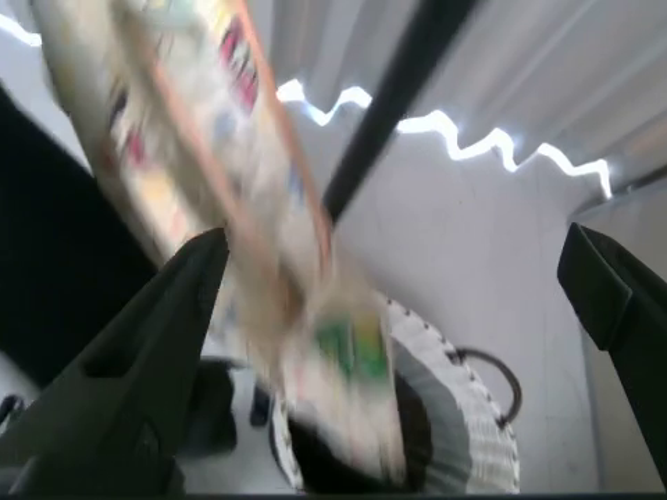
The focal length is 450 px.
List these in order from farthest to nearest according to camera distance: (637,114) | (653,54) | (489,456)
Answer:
(637,114)
(653,54)
(489,456)

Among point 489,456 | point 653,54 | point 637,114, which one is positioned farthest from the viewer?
point 637,114

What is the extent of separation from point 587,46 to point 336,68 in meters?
0.612

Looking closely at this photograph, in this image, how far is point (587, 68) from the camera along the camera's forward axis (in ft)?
3.428

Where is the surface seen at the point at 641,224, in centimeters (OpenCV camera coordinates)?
(84.6, -7.1, 117.0)

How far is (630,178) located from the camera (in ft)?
4.264

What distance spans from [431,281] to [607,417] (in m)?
0.604

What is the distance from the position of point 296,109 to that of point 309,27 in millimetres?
278

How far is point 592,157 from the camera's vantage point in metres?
1.410

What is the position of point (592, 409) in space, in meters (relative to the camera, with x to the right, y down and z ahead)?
(0.733, 0.450, 1.214)

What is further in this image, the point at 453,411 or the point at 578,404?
the point at 578,404

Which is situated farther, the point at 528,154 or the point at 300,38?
the point at 528,154

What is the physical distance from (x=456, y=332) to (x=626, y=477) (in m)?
0.559

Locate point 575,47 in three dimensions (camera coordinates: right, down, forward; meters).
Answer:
(0.561, -0.468, 0.992)

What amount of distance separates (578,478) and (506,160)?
3.086ft

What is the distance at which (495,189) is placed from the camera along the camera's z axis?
136.4cm

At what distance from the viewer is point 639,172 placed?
4.176 ft

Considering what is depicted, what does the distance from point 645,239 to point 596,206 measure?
0.209m

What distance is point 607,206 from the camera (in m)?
1.283

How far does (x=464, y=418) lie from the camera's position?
0.822 metres

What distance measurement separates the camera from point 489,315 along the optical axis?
125.5 centimetres

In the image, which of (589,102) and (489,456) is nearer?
(489,456)

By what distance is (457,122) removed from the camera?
1352mm
